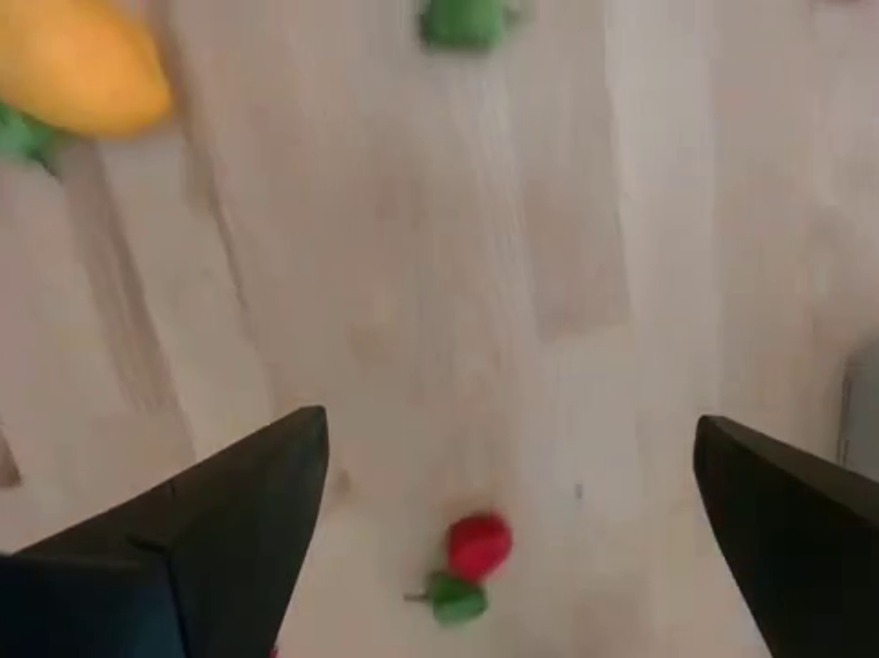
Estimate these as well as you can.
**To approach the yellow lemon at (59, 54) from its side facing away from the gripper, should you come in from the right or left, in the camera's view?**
left

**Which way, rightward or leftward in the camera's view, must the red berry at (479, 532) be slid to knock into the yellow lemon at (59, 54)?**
leftward

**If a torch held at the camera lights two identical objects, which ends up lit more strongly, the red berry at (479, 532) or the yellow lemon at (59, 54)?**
the yellow lemon

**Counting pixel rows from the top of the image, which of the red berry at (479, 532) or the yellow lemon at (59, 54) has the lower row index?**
the yellow lemon

